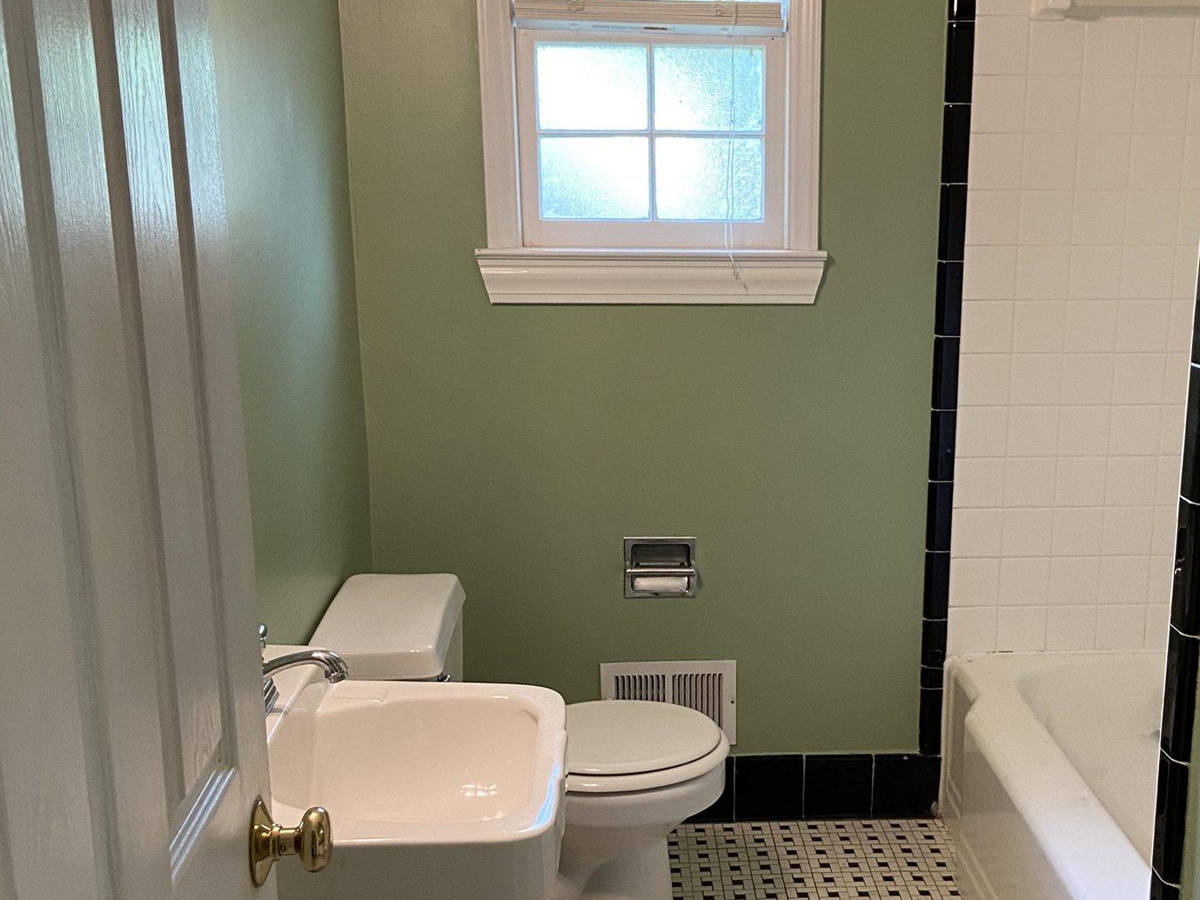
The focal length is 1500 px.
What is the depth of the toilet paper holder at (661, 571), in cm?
319.4
